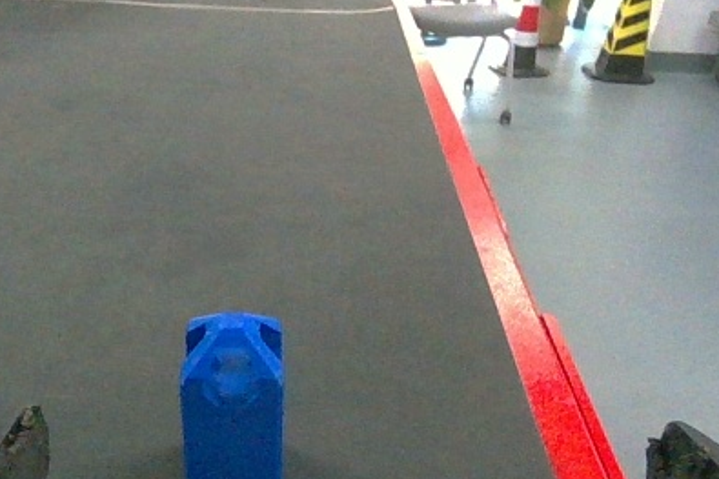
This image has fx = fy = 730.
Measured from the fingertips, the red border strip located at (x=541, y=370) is 38.5 cm away.
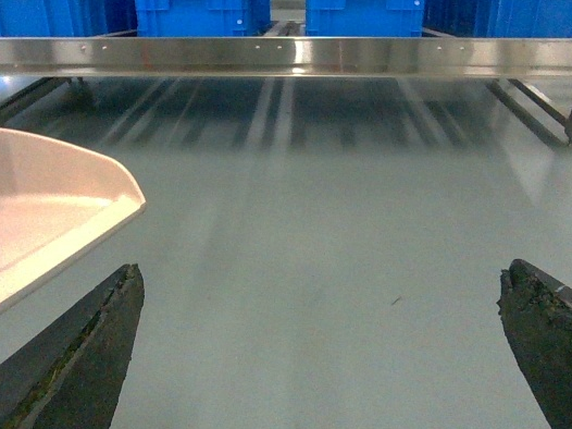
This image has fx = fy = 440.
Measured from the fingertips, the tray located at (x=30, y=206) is 26.9 cm away.
